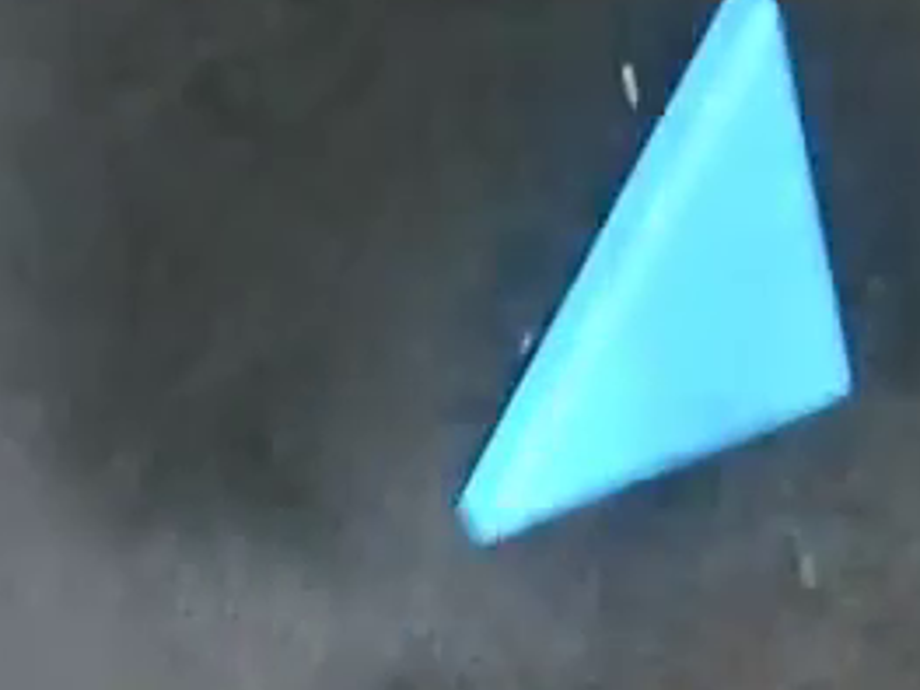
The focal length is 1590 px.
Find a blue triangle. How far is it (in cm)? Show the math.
Position in the image: (676, 302)
Edges: (589, 247), (851, 388)
Span in pixels = sqrt((851 - 589)^2 + (388 - 247)^2) = 298 px
Actual span ≈ 2.7 cm
Depth = focal length * actual span / span in pixels = 1590 * 2.7 / 298 = 14.4 cm
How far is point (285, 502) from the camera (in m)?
0.14
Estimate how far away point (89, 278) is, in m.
0.12
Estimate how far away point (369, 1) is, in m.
0.12
